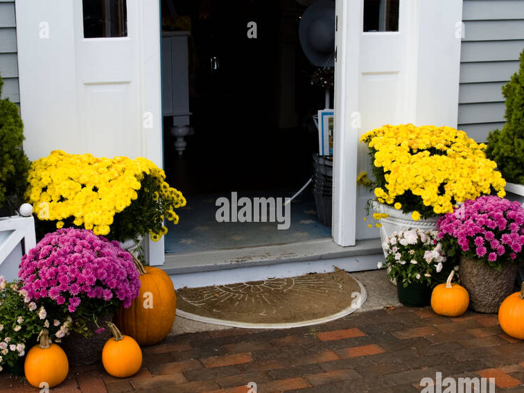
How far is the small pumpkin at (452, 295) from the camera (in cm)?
475.0
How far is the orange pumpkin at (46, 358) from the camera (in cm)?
385.4
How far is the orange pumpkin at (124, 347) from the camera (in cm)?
397.1
